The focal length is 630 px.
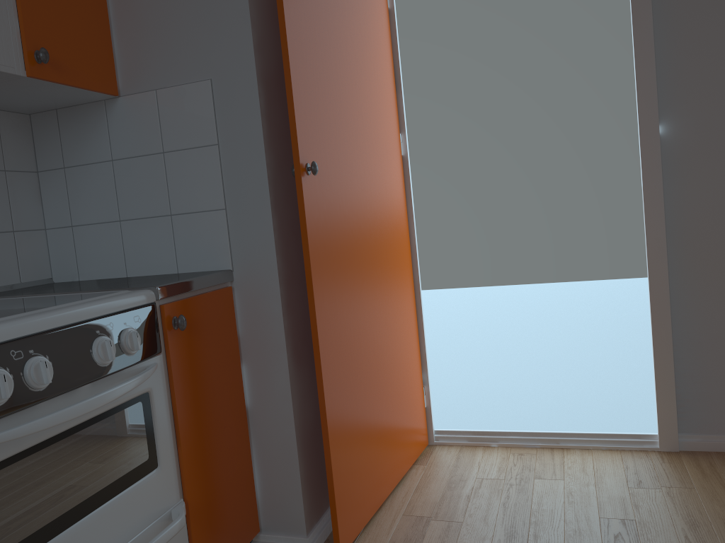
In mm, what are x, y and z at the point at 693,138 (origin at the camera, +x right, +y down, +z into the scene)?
(1236, -447, 2218)

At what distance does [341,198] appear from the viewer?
1.95 meters

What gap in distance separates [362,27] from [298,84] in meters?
0.60

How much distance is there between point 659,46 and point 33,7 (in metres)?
2.01

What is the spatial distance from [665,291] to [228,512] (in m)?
1.68

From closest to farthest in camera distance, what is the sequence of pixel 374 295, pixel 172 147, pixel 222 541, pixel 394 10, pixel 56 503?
1. pixel 56 503
2. pixel 222 541
3. pixel 172 147
4. pixel 374 295
5. pixel 394 10

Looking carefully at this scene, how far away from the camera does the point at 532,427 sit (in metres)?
5.70

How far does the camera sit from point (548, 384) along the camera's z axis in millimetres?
6957

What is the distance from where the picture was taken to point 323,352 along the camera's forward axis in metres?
1.78

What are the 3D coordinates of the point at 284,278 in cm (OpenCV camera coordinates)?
(-17, 4, 183)

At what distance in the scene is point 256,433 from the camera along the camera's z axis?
1869mm

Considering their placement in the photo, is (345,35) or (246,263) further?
(345,35)

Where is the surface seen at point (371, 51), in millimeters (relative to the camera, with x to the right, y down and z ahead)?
(100, -769, 2266)

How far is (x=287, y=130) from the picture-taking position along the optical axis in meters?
1.92

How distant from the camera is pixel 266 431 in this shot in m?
1.86

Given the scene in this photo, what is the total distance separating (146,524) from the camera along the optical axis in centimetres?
140

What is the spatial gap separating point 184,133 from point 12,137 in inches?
22.6

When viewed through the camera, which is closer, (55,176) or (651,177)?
(55,176)

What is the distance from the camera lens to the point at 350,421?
6.27 feet

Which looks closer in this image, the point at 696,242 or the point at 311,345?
the point at 311,345

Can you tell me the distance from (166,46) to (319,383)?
107cm

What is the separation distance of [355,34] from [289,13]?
47 centimetres

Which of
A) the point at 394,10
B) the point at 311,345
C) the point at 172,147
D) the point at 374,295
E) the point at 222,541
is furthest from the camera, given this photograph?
the point at 394,10
